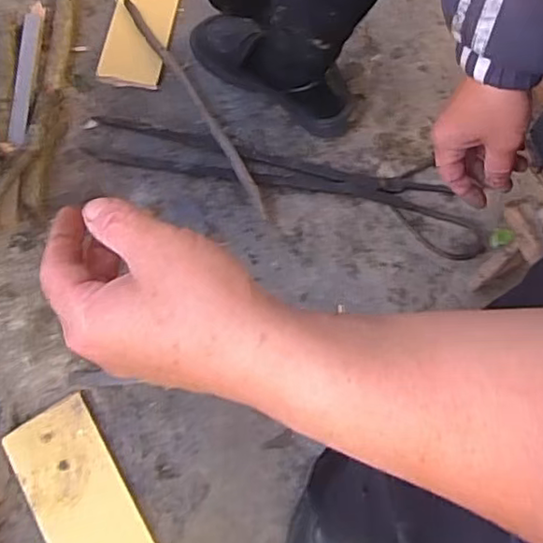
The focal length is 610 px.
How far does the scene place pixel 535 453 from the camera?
0.20 metres

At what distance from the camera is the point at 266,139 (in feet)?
2.48

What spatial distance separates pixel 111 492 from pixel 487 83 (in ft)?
1.75

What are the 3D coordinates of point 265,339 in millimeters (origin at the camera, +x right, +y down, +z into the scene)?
(-1, 22, 227)

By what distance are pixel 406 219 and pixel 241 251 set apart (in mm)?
196

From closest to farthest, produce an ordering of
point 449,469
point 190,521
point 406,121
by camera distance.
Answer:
point 449,469
point 190,521
point 406,121

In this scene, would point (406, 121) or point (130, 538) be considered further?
point (406, 121)

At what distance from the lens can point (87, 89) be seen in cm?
80.5

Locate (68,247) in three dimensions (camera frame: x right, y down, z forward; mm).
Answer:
(-92, -14, 289)

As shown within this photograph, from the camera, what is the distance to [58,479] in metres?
0.67

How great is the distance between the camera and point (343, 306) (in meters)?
0.70

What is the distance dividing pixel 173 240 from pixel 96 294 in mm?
37

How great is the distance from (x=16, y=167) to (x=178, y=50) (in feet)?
0.85

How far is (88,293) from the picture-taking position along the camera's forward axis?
0.26 meters

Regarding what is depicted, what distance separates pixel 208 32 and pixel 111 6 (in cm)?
19.6

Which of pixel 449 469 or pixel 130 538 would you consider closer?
pixel 449 469

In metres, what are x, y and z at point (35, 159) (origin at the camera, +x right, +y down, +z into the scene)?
(-0.280, -0.139, 0.741)

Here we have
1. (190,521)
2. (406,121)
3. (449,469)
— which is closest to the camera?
(449,469)

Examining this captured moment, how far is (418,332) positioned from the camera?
0.23 m

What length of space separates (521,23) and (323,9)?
0.23 metres

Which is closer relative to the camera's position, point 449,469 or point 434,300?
point 449,469

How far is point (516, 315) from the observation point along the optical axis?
23.6cm

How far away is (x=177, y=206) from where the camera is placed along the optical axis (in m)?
0.74
